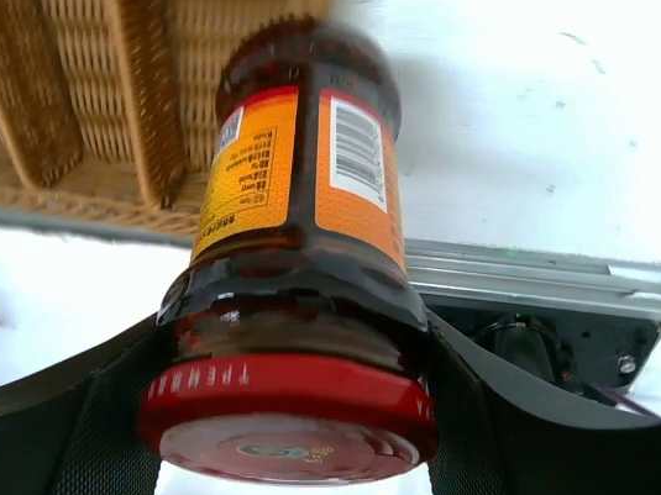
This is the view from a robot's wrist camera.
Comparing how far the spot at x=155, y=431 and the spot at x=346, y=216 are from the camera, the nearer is the spot at x=155, y=431.
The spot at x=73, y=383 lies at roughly 84 millimeters from the camera.
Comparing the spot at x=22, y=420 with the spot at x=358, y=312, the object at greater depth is the spot at x=358, y=312.
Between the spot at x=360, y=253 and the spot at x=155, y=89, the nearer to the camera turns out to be the spot at x=360, y=253.
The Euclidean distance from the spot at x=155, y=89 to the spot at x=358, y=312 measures 236 millimeters.
